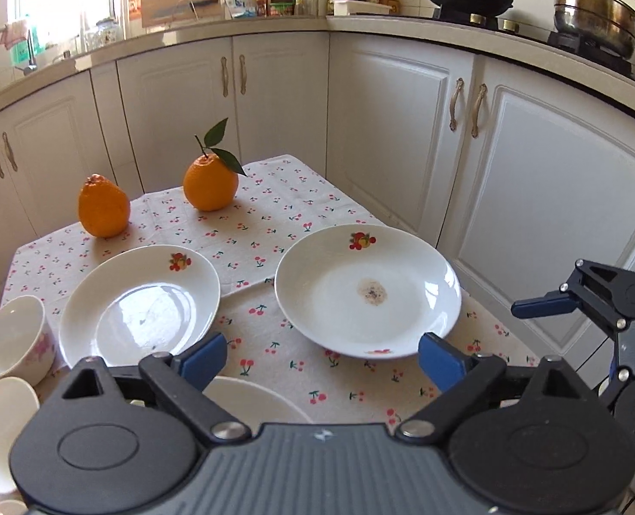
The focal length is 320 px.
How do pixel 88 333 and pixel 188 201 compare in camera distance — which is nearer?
pixel 88 333

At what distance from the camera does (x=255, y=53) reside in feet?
3.003

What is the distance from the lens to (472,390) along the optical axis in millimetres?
72

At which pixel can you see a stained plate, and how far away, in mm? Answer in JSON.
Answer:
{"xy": [368, 292], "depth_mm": 331}

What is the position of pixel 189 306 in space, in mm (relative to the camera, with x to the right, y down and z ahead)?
(-134, 51, 314)

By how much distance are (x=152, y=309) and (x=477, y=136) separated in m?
0.781

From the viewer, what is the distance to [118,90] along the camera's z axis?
751mm

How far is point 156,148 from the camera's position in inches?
37.20

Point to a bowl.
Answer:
(15, 337)

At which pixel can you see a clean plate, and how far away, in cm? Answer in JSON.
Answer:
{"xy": [140, 305], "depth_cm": 31.4}

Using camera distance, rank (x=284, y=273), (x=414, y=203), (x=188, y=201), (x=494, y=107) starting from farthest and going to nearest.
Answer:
1. (x=414, y=203)
2. (x=494, y=107)
3. (x=188, y=201)
4. (x=284, y=273)

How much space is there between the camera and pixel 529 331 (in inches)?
28.89

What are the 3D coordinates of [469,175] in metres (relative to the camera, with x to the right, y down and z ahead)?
(0.400, -0.219, 0.763)

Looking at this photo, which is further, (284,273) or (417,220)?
(417,220)

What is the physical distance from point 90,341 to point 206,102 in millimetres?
924

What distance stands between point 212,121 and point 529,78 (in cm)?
96.2

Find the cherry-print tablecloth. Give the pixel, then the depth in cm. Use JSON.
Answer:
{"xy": [280, 238], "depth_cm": 41.0}

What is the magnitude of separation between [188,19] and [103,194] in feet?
3.775

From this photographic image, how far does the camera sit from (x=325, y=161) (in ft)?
4.499

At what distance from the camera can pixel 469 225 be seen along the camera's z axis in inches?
32.71

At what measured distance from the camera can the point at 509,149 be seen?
625mm
